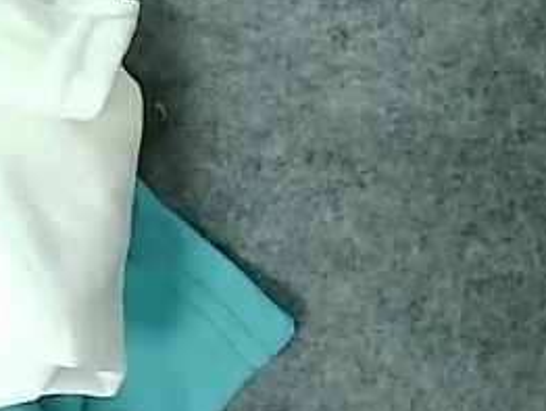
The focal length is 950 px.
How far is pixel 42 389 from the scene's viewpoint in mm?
205

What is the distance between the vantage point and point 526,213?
273 mm

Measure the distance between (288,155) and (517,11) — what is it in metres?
0.073

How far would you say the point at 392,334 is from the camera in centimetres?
27.0

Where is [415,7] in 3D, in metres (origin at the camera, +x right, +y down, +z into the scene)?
(0.038, -0.054, 0.272)

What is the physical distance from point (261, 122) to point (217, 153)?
1.5 cm

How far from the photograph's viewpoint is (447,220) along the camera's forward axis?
0.271 meters

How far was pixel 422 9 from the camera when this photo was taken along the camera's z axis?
0.893 ft

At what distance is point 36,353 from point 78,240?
26 mm

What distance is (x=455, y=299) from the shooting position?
0.890ft

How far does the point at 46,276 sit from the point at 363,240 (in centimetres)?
10.3

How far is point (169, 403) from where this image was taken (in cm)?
25.4

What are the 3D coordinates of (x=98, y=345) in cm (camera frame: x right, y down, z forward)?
(-3.8, 3.1, 20.6)

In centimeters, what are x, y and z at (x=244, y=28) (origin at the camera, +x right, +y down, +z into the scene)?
(-0.8, -4.9, 26.8)

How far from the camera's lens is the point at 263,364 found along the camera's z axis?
26.2 cm

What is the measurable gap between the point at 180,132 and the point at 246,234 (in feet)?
0.112

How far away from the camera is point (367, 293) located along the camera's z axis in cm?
26.9

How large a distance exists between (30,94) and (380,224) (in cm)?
10.8
